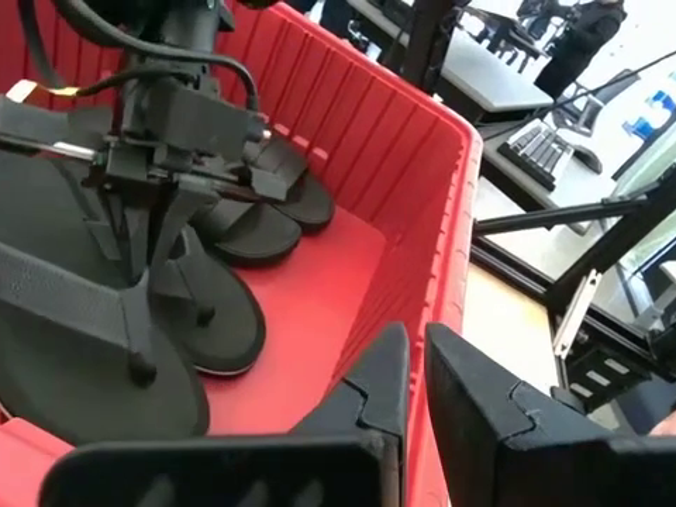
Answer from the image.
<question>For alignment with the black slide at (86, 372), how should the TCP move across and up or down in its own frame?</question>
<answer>It's 0.196 meters left and 0.114 meters down.</answer>
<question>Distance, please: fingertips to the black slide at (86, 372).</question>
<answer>0.273 meters from the fingertips.</answer>
